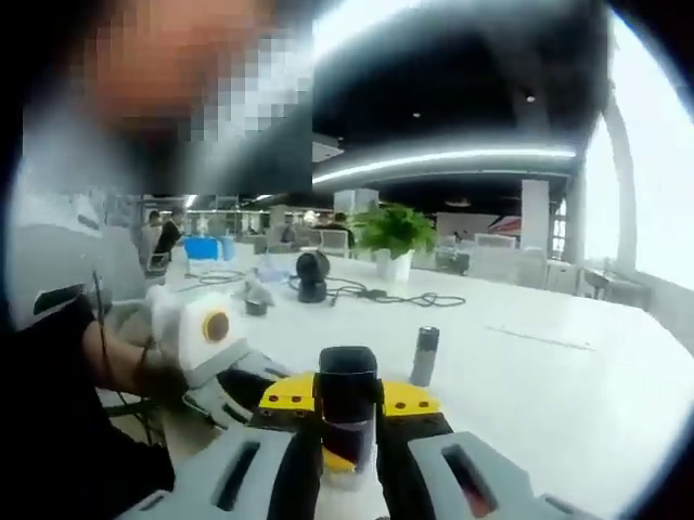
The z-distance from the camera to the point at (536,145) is 2.38 m.
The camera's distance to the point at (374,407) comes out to 0.10 m.
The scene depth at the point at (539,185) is 3.26 m.
